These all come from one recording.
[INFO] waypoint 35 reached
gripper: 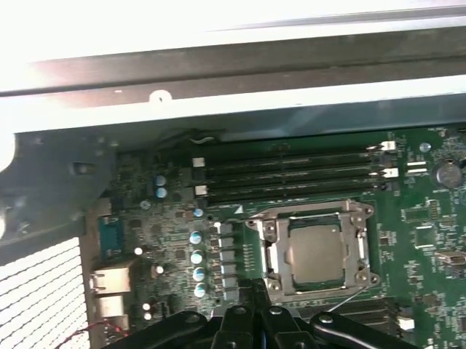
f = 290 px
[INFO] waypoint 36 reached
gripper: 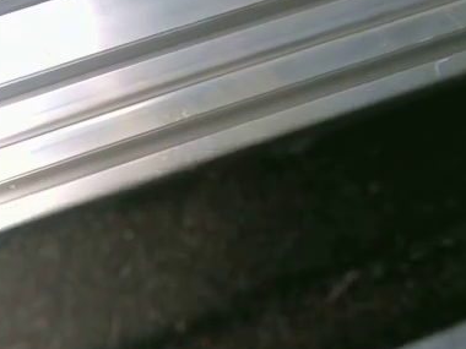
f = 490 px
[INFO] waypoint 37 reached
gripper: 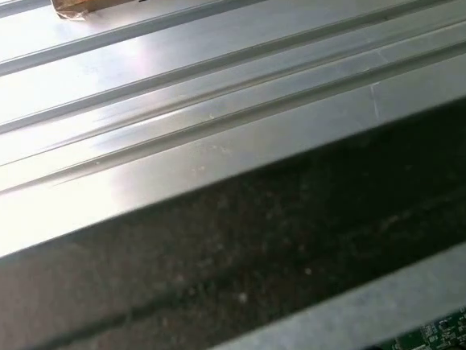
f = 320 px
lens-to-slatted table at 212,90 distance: 0.209 m
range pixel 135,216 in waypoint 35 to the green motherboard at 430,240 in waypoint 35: 0.238 m
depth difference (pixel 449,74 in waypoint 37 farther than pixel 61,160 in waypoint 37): 0.033 m
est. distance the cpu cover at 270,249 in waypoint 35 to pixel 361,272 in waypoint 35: 0.074 m
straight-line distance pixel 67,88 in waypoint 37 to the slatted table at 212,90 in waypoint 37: 0.093 m
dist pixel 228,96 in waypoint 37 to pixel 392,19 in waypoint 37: 0.129 m
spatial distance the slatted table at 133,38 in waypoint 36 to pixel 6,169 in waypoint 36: 0.077 m
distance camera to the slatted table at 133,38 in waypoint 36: 0.211 m
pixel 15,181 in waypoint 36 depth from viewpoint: 0.199 m
